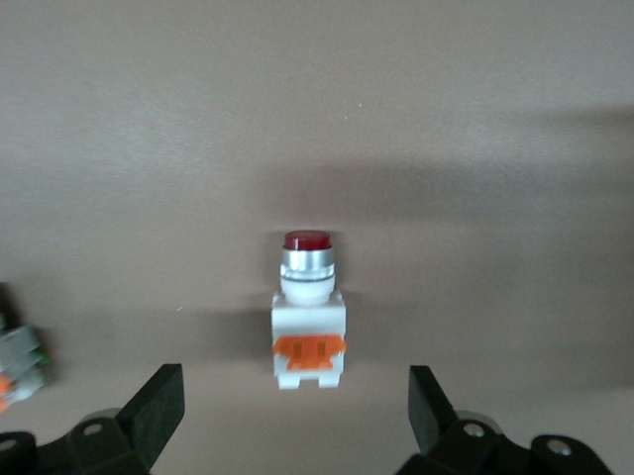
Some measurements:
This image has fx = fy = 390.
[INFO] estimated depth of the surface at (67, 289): 20.9 centimeters
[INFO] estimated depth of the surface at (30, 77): 18.7 centimeters
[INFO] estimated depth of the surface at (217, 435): 23.2 centimeters
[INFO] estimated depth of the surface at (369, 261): 21.7 centimeters
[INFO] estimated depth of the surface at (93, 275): 20.8 centimeters
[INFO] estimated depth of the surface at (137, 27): 18.6 centimeters
